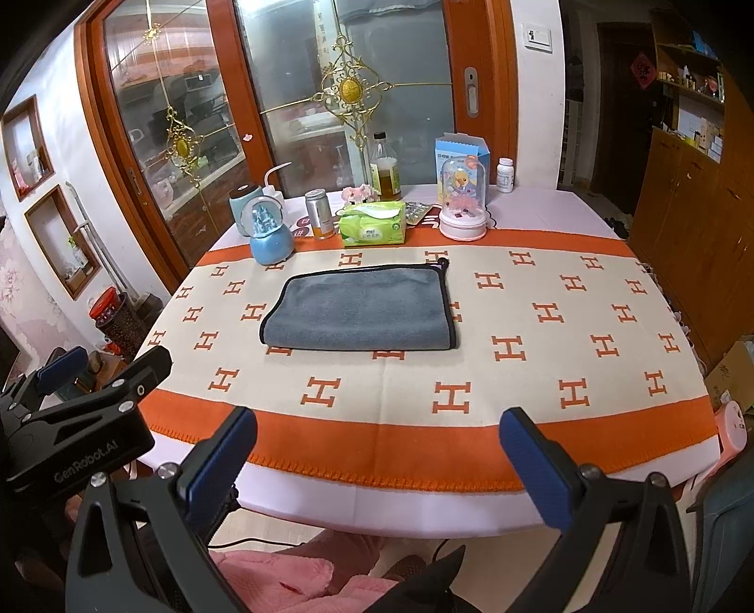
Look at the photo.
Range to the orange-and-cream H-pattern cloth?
39.1 cm
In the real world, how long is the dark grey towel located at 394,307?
30.0 cm
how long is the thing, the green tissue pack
14.1 cm
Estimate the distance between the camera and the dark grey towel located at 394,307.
45.4 cm
